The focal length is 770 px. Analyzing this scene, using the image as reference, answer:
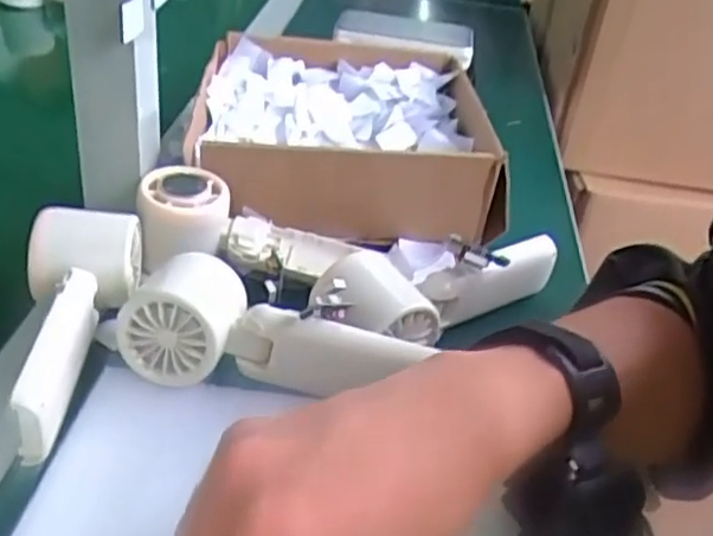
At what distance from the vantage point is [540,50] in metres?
1.007

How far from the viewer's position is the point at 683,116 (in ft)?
2.580

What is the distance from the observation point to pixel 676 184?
816mm

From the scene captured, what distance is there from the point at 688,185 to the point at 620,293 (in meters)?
0.471

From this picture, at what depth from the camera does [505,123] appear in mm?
746

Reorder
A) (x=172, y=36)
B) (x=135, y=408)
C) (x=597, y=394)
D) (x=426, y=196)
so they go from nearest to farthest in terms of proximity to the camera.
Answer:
(x=597, y=394) → (x=135, y=408) → (x=426, y=196) → (x=172, y=36)

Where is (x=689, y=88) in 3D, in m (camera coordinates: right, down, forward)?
(0.330, -0.178, 0.774)

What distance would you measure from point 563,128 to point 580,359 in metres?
0.533

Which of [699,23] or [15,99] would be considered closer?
[699,23]

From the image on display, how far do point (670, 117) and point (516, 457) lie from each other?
621mm

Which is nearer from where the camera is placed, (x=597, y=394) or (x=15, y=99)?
(x=597, y=394)

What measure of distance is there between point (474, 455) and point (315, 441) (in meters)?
0.055

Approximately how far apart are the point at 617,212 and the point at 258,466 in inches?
26.92

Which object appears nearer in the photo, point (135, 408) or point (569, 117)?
point (135, 408)

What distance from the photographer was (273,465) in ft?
0.769

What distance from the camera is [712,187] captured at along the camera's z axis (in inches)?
31.99

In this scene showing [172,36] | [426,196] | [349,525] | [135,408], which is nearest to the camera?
[349,525]

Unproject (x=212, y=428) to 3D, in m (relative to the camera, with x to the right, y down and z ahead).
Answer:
(-0.072, 0.080, 0.386)

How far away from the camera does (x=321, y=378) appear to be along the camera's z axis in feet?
1.312

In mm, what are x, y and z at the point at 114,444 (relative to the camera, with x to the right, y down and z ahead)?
(-116, 84, 369)

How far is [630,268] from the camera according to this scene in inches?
16.50

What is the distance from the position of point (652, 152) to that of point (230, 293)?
0.551 meters

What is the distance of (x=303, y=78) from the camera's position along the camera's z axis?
0.655m
